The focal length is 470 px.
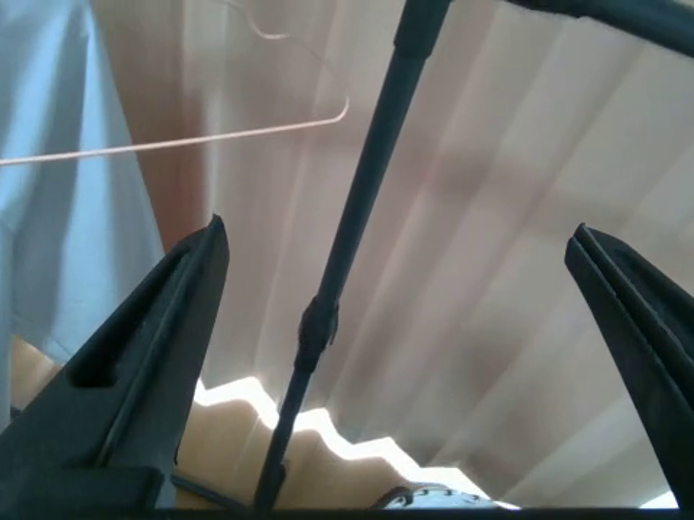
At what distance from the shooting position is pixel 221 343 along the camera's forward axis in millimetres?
1129

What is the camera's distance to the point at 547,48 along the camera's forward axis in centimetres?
51.9

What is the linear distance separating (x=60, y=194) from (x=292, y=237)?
369mm

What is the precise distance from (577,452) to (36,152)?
3.778ft

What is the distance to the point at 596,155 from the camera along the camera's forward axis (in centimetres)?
59.0

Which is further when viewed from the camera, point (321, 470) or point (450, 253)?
point (321, 470)

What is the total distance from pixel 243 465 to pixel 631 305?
1.13 m

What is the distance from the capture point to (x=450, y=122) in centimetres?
61.5

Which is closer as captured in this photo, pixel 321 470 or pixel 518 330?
pixel 518 330

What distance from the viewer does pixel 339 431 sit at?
46.84 inches

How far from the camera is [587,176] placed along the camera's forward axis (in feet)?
2.01

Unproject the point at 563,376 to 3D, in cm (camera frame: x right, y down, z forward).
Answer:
(41.9, 22.5, 88.1)

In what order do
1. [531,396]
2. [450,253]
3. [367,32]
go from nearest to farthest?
[367,32], [450,253], [531,396]

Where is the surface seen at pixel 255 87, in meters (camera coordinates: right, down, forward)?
(-0.126, -0.240, 0.654)

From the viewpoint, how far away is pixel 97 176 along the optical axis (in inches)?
22.58

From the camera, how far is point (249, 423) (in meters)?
1.15

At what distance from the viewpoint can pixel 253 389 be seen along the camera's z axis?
1.21 m

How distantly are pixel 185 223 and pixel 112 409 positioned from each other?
0.85m

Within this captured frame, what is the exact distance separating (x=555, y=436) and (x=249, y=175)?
0.86 m

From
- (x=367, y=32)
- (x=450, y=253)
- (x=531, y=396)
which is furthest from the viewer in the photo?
(x=531, y=396)

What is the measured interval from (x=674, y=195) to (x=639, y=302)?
2.028 feet

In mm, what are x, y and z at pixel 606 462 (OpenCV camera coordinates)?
(595, 466, 1034)

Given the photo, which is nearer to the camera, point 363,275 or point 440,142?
point 440,142
